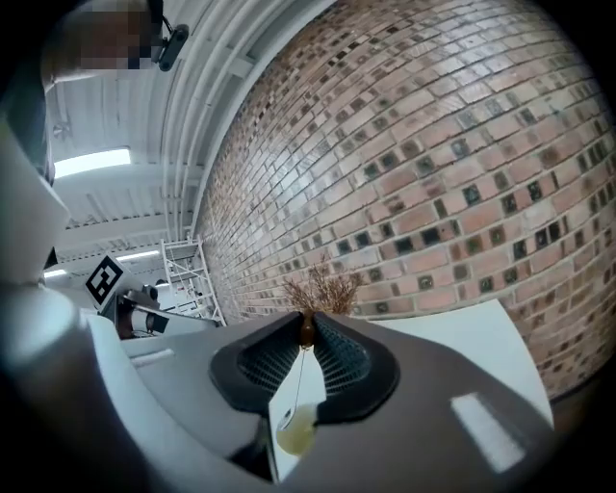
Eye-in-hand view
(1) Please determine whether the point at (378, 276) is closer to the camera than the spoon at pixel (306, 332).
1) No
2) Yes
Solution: 1
